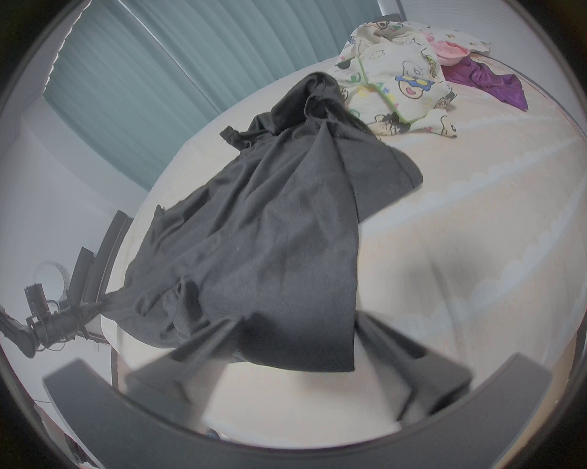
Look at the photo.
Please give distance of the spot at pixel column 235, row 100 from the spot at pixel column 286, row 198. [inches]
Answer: 64 inches
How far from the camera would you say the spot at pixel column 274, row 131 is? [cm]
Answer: 22 centimeters
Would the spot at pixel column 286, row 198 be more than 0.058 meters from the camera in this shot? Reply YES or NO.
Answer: YES
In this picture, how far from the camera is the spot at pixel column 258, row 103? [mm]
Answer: 512 millimeters
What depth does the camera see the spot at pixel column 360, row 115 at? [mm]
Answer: 149 millimeters
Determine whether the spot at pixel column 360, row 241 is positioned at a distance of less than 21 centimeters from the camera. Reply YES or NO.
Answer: YES
